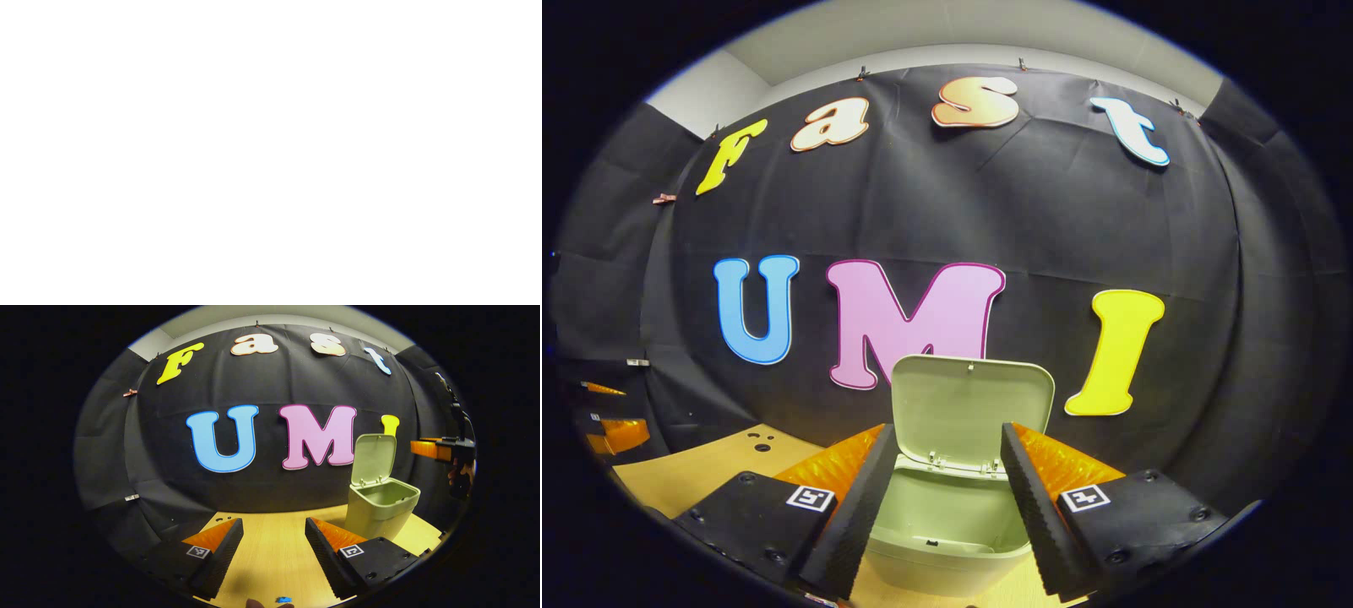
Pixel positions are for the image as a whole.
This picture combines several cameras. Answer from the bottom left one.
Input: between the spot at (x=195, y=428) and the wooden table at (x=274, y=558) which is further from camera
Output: spot at (x=195, y=428)
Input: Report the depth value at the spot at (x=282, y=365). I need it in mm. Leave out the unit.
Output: 461
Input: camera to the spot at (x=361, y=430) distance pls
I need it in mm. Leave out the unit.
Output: 512
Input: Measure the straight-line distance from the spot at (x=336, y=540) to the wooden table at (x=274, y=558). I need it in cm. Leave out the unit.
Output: 44.3
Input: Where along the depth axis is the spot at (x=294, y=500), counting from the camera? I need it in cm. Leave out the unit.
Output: 63.2
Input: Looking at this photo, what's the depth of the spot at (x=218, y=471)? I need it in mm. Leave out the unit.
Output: 571
